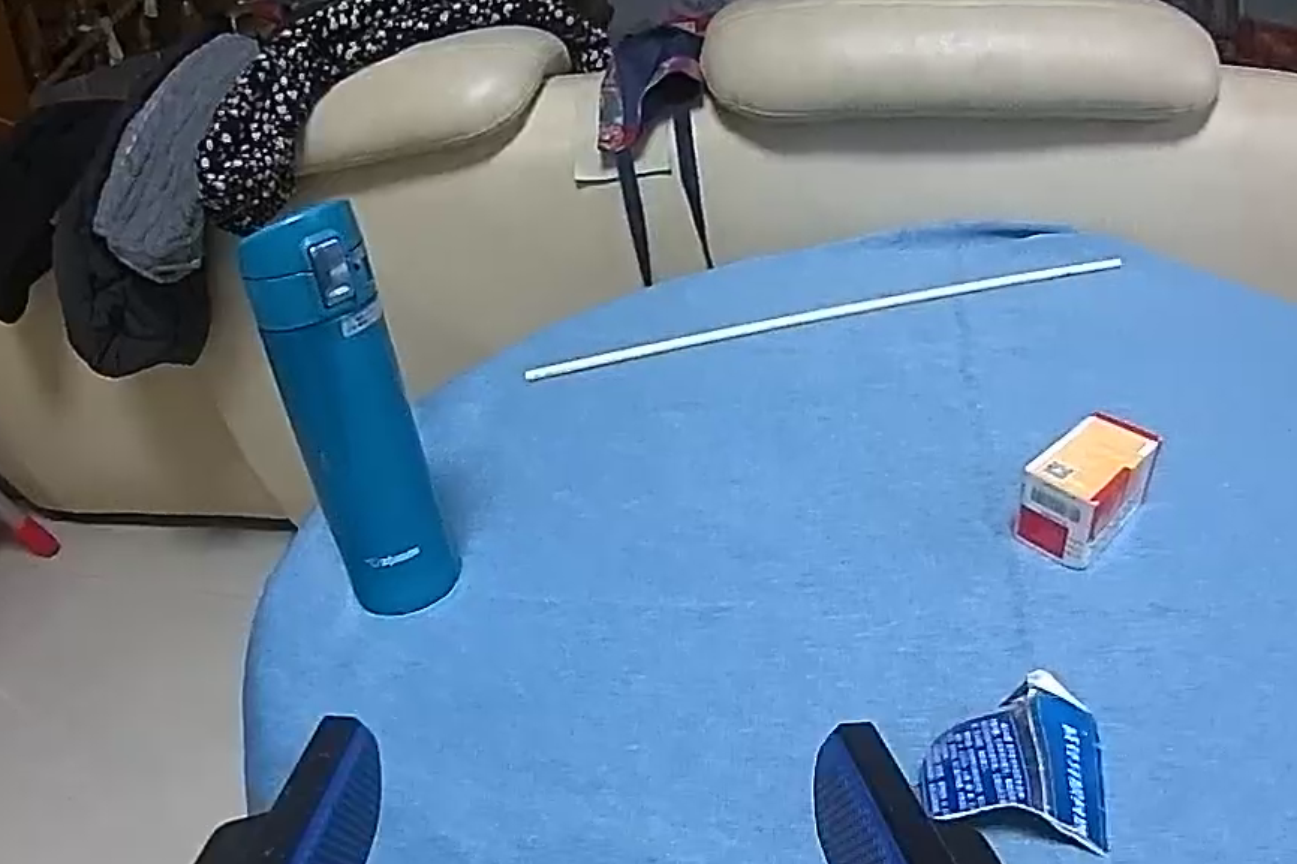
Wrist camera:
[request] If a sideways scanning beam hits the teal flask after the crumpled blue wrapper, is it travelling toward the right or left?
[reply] Left.
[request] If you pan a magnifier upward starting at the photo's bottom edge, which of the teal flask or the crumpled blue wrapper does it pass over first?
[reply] The crumpled blue wrapper.
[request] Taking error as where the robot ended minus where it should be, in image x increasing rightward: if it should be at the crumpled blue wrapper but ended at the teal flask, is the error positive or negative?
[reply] Negative.
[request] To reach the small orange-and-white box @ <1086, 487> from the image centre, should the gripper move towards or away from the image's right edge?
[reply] Towards.
